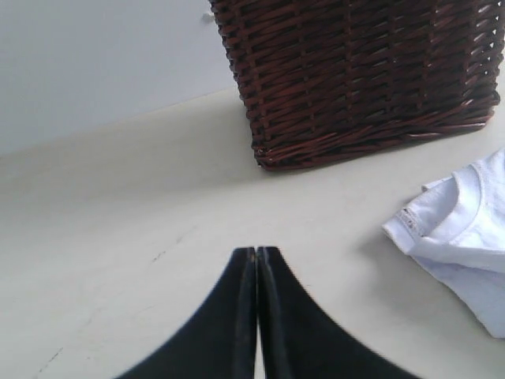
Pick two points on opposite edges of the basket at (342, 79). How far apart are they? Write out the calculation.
Physical size ~ 27.6 cm
Edges: (238, 84), (495, 84)
Apparent size = 495 - 238 = 257 px
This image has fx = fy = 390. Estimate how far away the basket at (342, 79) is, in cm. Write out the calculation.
Depth = focal length * physical size / apparent size = 390 * 27.6 / 257 = 41.9 cm
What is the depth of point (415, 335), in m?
0.26
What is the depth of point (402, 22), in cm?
36.0
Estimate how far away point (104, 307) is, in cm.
33.8
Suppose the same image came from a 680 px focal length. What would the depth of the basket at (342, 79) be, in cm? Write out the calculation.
Depth = focal length * physical size / apparent size = 680 * 27.6 / 257 = 73.0 cm
